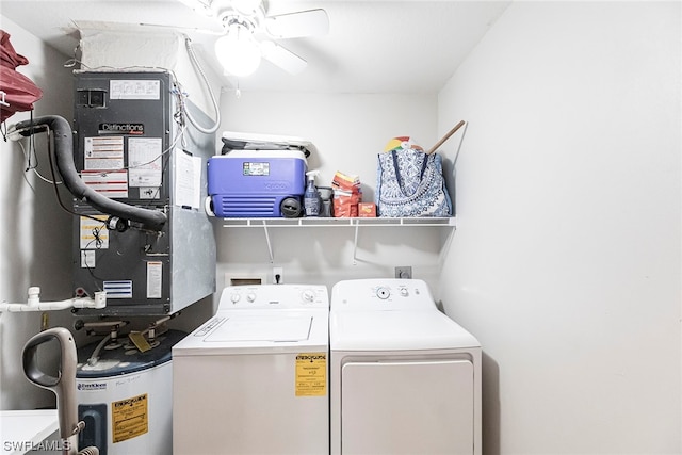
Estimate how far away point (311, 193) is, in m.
1.76
